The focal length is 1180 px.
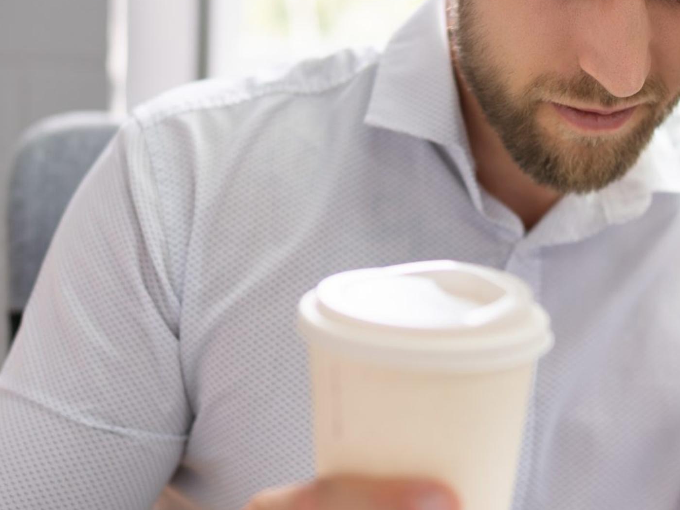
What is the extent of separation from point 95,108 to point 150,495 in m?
0.86

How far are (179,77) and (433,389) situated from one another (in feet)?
5.14

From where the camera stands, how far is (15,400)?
3.18ft

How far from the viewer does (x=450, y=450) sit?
1.63 ft

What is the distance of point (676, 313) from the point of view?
1.09m

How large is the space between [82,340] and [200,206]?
0.51 ft

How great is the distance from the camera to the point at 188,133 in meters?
1.10

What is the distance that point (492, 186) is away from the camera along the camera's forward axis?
113cm

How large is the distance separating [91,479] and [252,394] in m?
0.14

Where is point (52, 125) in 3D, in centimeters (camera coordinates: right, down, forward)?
(-29, -14, 128)

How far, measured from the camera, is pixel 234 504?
1.06 m

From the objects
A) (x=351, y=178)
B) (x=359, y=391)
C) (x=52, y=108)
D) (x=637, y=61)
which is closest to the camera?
(x=359, y=391)

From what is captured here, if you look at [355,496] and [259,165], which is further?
[259,165]

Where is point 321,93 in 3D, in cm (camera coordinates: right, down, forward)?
(-2, -16, 115)

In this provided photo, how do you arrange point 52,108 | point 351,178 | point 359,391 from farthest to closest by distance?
1. point 52,108
2. point 351,178
3. point 359,391

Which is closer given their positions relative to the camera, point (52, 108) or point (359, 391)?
point (359, 391)

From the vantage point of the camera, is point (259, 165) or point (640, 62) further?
point (259, 165)

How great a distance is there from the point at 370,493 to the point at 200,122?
2.19 ft

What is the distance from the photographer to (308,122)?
1127 mm

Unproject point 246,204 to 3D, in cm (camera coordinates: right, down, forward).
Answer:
(-8, -5, 108)

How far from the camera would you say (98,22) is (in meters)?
1.76

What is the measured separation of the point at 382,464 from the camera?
51cm

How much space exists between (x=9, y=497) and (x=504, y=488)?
515 millimetres
